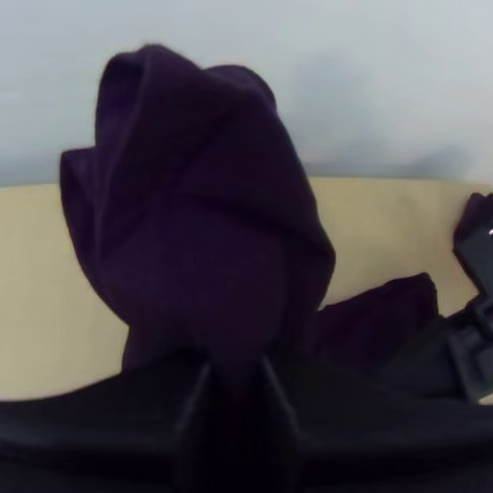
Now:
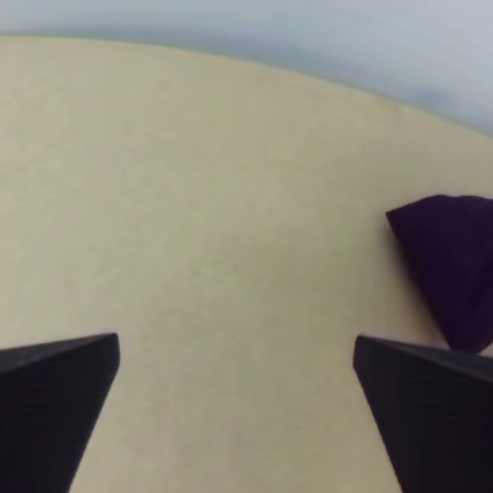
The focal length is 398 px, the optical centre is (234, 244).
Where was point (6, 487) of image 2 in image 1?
on the gripper
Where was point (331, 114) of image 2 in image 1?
hidden
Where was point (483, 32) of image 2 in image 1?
[315, 69]
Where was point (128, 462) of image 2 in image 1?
out of view
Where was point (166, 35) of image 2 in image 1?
out of view
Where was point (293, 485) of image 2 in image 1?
out of view
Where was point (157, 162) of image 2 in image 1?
out of view
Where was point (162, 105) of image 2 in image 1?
out of view
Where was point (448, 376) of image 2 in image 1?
on the gripper
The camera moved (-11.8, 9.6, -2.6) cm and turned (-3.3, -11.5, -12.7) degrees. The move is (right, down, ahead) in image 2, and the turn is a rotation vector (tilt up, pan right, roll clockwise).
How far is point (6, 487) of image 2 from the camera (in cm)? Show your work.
Match in image 1: it moves with the camera, so can't triangulate
Estimated depth ≈ 5.2 cm
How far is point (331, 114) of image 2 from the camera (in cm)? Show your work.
Match in image 1: hidden, so can't triangulate
Estimated depth ≈ 44.9 cm
